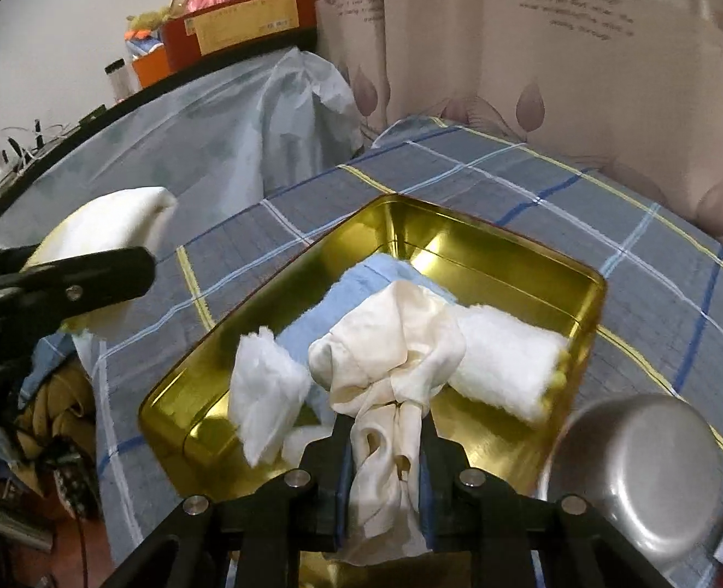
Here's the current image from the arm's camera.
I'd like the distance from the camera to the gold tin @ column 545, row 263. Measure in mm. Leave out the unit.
197
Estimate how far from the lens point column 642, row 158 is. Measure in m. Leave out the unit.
0.276
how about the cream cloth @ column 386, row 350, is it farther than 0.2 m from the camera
No
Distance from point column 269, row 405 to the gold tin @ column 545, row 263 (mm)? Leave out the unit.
186
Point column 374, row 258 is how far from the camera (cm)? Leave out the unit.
22.3
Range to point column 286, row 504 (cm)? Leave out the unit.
6.4
